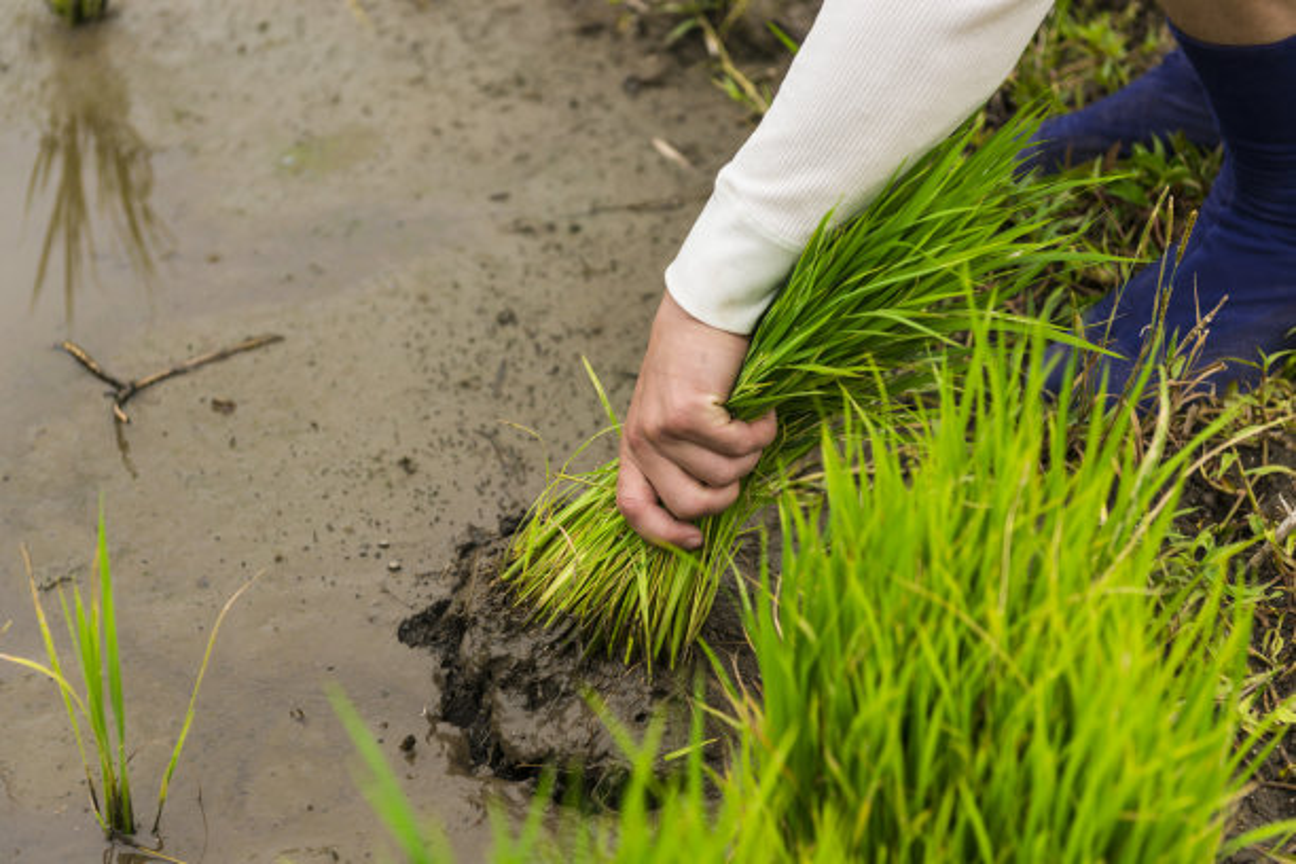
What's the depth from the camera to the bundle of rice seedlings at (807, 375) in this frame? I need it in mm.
943 mm
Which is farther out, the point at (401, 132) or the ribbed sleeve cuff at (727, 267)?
The point at (401, 132)
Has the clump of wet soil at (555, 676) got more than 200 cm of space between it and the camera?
No
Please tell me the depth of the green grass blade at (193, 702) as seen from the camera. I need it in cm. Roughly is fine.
98 cm
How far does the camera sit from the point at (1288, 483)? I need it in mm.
1097 mm
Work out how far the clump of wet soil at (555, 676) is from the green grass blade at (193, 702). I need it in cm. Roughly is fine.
20 cm
